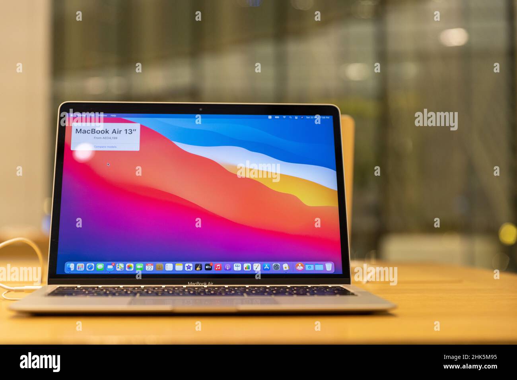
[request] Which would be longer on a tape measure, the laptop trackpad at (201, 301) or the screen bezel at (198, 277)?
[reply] The screen bezel is bigger in reality.
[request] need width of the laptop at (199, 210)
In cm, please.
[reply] 29.3 cm, roughly.
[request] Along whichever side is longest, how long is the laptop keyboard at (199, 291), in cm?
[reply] My estimate is 27.8 cm.
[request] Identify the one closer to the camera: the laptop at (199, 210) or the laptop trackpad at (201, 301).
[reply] The laptop trackpad, by the look of it.
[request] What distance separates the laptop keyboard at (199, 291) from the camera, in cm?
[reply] The depth is 64.0 cm.
